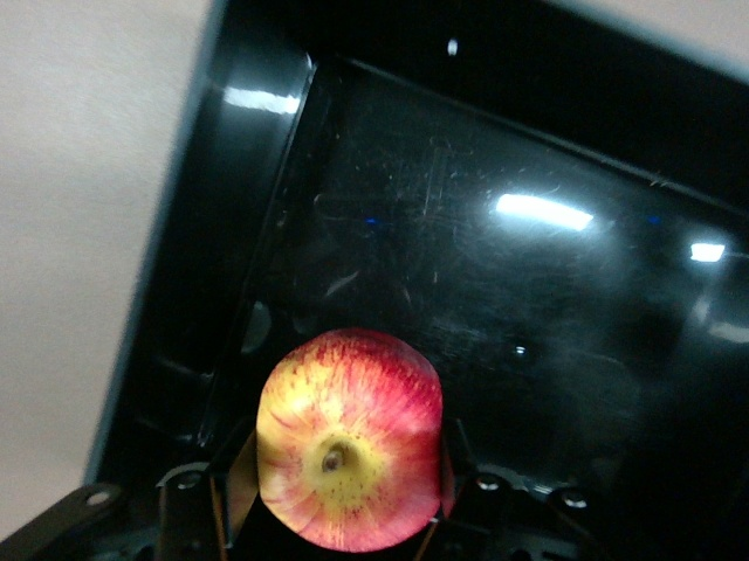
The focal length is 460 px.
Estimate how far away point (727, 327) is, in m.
0.241
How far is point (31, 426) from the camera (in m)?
0.256
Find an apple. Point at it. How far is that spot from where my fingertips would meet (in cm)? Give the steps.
Where the fingertips would meet: at (349, 456), depth ≈ 16.4 cm
Apple: at (349, 414), depth ≈ 13.8 cm
Forward = object depth − fingertip depth = 13.8 − 16.4 = -2.6 cm
Right of the fingertips ≈ 0.2 cm
Down from the fingertips ≈ -2.3 cm
Distance = √(forward² + right² + down²) = √((-2.6)² + 0.2² + (-2.3)²) = 3.5 cm
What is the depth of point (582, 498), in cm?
10.7
